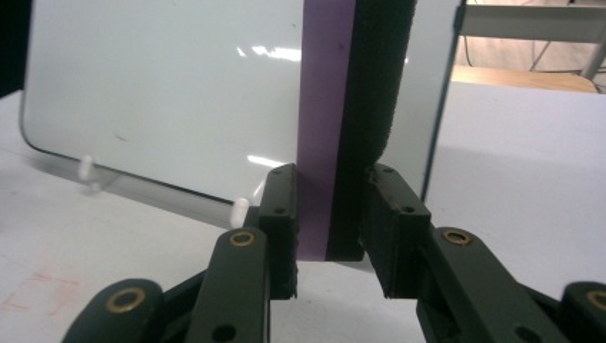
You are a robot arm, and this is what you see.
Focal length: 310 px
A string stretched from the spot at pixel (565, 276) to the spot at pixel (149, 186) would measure 33.6 centimetres.
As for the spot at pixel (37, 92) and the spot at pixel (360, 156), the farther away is the spot at pixel (37, 92).
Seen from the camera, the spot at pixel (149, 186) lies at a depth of 29.6 centimetres.
